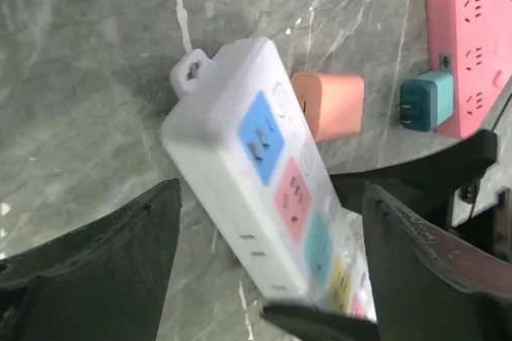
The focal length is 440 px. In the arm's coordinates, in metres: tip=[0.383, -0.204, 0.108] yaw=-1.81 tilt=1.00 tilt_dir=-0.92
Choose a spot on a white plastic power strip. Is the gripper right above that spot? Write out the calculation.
White plastic power strip: at (238, 141)
Going straight down, the gripper lands at: (199, 167)
Error right in the picture ~ 0.014 m
Error up in the picture ~ 0.011 m
Picture right, in the arm's axes = (cos(yaw), sin(yaw)) = (cos(-1.81), sin(-1.81)) = (-0.237, -0.972)
Picture up, in the arm's axes = (-sin(yaw), cos(yaw)) = (0.972, -0.237)
Move = error right * picture right + error up * picture up = 0.014 * (-0.237, -0.972) + 0.011 * (0.972, -0.237) = (0.007, -0.016) m
New position = tip + move = (0.383, -0.204) + (0.007, -0.016) = (0.390, -0.220) m
Length of the move = sqrt(0.007**2 + (-0.016)**2) = 0.017 m
Lined up (within 0.02 m)? 0.017 < 0.02, so yes
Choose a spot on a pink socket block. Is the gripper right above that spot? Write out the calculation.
Pink socket block: at (330, 93)
Going straight down, the gripper lands at: (199, 167)
Error right in the picture ~ 0.106 m
Error up in the picture ~ 0.025 m
Picture right, in the arm's axes = (cos(yaw), sin(yaw)) = (cos(-1.81), sin(-1.81)) = (-0.237, -0.972)
Picture up, in the arm's axes = (-sin(yaw), cos(yaw)) = (0.972, -0.237)
Move = error right * picture right + error up * picture up = 0.106 * (-0.237, -0.972) + 0.025 * (0.972, -0.237) = (-0.001, -0.109) m
New position = tip + move = (0.383, -0.204) + (-0.001, -0.109) = (0.382, -0.313) m
Length of the move = sqrt((-0.001)**2 + (-0.109)**2) = 0.109 m
Lined up (within 0.02 m)? 0.109 >= 0.02, so no
